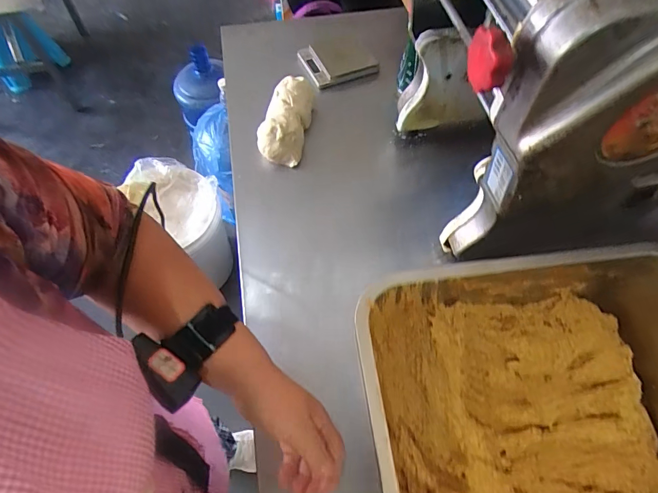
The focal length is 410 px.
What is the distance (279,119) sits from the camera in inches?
24.74

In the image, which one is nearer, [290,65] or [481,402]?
[481,402]

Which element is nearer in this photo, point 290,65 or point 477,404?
point 477,404

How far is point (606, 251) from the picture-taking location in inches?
16.37

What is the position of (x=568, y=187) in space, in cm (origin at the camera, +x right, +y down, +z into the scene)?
(23.6, -5.9, 40.8)

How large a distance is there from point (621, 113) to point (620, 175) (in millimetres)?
125

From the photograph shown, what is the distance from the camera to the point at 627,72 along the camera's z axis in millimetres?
291

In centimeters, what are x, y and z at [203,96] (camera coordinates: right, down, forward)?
(-38.6, -46.3, 127.4)

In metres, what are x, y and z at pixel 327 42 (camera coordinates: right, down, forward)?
(-0.003, -0.437, 0.884)

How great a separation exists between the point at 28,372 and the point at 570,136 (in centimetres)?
39.4

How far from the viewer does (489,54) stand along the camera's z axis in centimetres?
31.8

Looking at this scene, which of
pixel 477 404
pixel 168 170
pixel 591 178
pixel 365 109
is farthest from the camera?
pixel 168 170

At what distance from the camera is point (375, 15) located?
2.768ft

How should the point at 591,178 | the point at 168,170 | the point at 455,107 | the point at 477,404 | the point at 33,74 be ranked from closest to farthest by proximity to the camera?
the point at 591,178
the point at 477,404
the point at 455,107
the point at 168,170
the point at 33,74

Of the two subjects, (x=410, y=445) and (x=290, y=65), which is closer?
(x=410, y=445)

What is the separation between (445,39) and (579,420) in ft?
1.607

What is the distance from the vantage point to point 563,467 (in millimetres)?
423

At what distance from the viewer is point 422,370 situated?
1.479 feet

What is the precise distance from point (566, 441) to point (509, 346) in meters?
0.117

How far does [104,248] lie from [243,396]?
171 mm

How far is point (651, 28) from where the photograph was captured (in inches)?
10.80

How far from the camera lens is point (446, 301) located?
451 mm

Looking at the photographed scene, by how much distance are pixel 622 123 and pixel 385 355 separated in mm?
302
